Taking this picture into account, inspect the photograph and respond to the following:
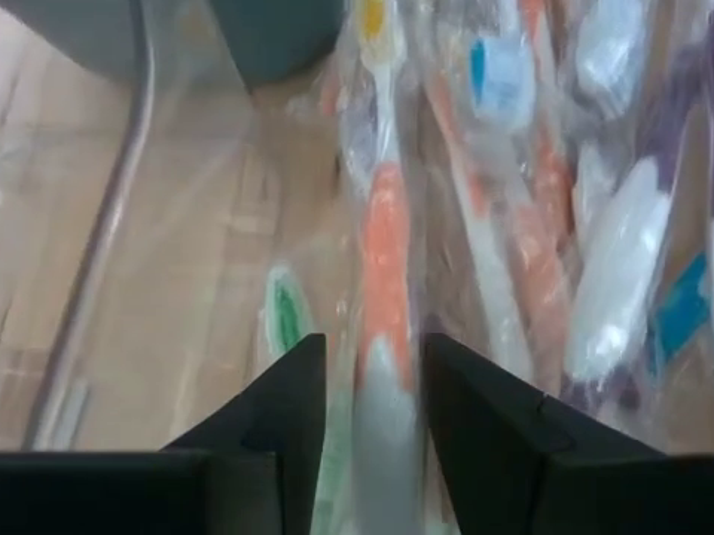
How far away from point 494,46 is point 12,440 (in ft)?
0.662

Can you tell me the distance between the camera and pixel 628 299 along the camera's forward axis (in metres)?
0.112

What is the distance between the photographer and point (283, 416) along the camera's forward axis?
0.217 feet

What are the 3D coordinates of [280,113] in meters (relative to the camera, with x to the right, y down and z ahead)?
(-0.029, -0.057, 0.179)

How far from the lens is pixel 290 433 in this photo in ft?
0.208

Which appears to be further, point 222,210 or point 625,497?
point 222,210

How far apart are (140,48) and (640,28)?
164 mm

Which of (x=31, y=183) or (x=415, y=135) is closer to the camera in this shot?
(x=415, y=135)

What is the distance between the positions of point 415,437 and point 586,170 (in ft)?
0.285

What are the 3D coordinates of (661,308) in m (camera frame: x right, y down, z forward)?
(0.076, 0.010, 0.123)

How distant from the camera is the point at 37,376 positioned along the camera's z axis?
0.164m

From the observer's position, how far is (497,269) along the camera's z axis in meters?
0.126

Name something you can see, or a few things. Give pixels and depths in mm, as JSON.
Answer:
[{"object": "orange toothbrush", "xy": [383, 275], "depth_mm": 108}]

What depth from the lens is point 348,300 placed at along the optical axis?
5.90 inches

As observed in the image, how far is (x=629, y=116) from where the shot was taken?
5.31 inches

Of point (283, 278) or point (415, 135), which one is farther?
point (283, 278)

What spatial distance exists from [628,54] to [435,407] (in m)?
0.114

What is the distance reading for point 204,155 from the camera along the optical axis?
0.592 feet
